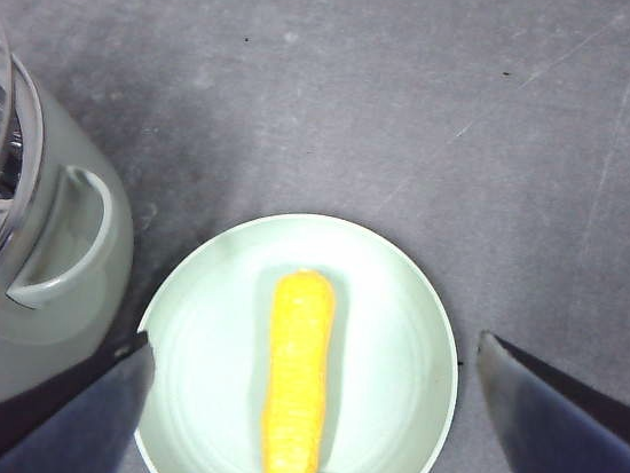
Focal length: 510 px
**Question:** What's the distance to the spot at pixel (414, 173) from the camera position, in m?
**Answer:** 0.394 m

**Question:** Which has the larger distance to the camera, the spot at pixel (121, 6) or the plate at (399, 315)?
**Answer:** the spot at pixel (121, 6)

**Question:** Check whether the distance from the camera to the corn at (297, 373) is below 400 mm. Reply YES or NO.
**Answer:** YES

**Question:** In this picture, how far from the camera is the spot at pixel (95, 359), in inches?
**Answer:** 4.3 in

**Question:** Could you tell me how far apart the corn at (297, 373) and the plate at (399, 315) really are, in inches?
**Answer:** 3.3 in

